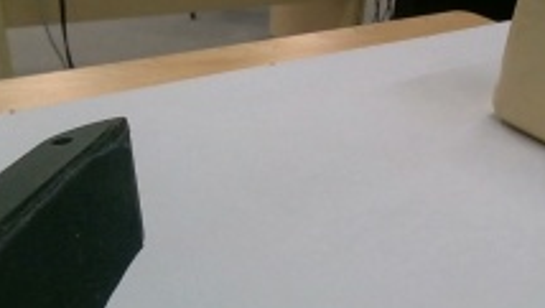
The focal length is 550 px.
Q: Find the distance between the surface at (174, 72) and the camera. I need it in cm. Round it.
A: 51
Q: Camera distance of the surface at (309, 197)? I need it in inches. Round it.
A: 12
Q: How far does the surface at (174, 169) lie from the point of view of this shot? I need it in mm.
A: 337
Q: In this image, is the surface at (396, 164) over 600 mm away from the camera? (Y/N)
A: N
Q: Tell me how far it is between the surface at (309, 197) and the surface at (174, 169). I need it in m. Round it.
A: 0.08
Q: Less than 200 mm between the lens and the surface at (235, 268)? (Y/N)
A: N
